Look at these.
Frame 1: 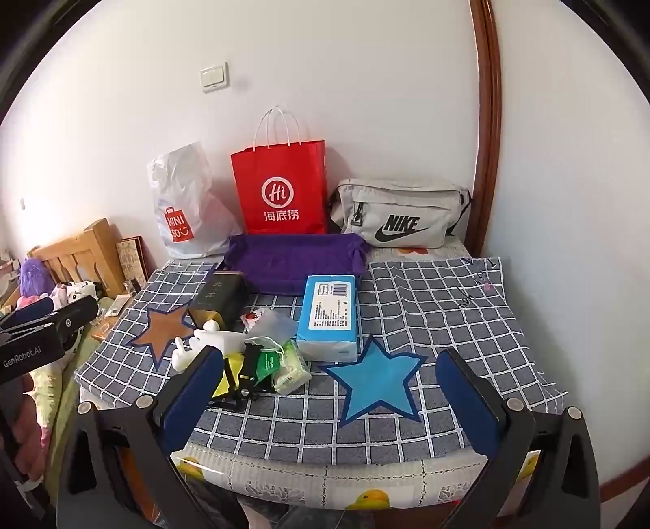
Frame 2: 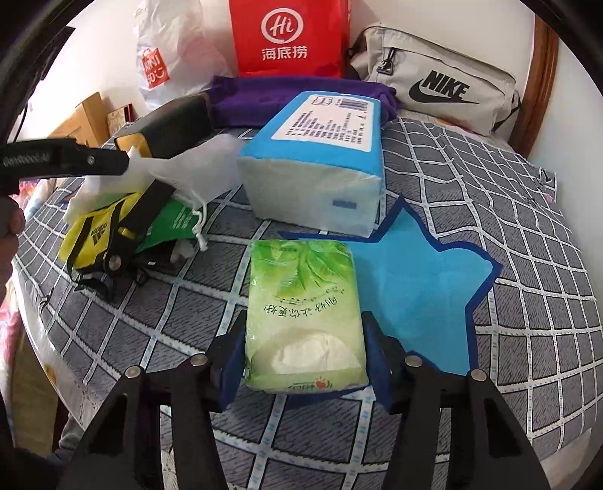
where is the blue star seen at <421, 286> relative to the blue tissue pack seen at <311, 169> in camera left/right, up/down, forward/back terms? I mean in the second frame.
0.068 metres to the right; 0.067 metres down; 0.006 metres forward
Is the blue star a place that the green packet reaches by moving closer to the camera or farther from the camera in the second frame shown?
farther
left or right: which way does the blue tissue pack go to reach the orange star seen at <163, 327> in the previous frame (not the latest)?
left
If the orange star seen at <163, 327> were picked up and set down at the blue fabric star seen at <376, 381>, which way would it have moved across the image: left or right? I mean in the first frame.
right
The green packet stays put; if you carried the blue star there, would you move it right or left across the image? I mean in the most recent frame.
left
